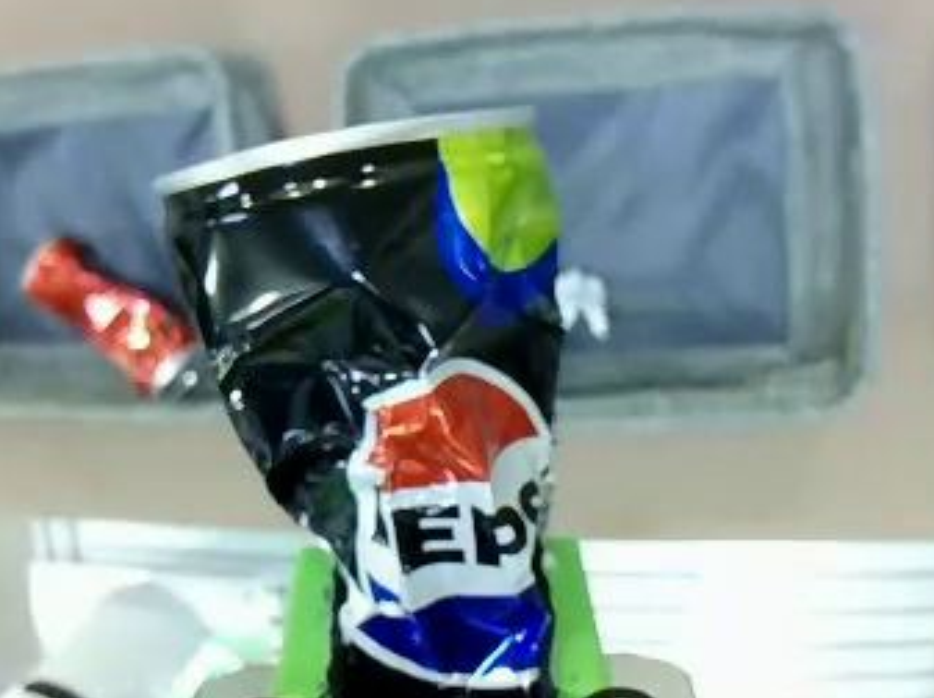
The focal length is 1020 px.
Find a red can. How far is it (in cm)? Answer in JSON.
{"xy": [145, 339], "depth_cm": 63.2}
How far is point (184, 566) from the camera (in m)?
0.877
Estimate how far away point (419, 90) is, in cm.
59.7
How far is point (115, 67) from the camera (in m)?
0.590
